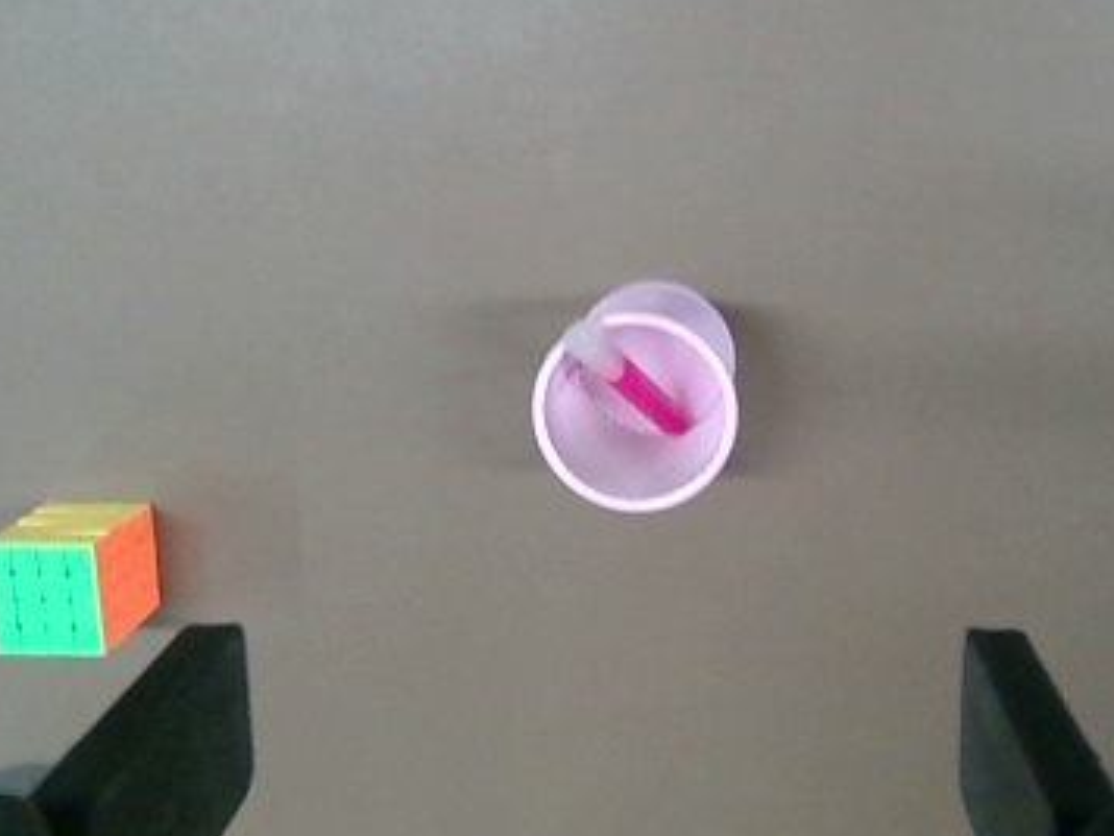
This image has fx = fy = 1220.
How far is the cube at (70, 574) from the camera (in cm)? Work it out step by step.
Physical size ≈ 8.1 cm
Edges: (70, 502), (70, 655)
Apparent size = 655 − 502 = 153 px
Distance = focal length × physical size / apparent size = 1220 × 8.1 / 153 = 64.6 cm
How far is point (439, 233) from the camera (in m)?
0.63
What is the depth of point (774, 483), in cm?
63.1
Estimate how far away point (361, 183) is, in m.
0.63
